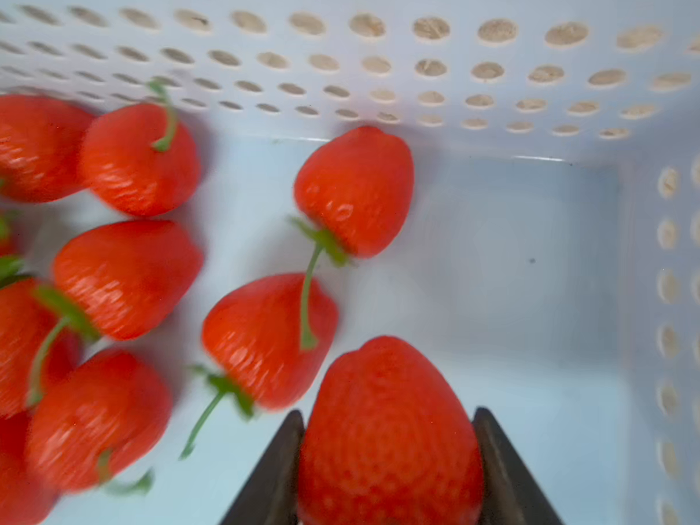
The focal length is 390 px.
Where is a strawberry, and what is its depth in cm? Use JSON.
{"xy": [388, 458], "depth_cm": 7.4}
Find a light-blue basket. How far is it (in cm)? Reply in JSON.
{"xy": [674, 270], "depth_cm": 12.1}
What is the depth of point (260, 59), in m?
0.116
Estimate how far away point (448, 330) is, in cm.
14.4
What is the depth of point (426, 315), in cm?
14.6
